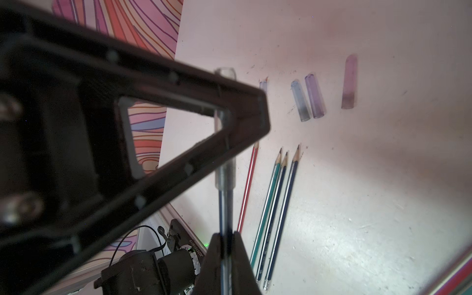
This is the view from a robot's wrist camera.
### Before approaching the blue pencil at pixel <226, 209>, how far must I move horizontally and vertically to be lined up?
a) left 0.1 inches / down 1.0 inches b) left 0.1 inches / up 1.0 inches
b)

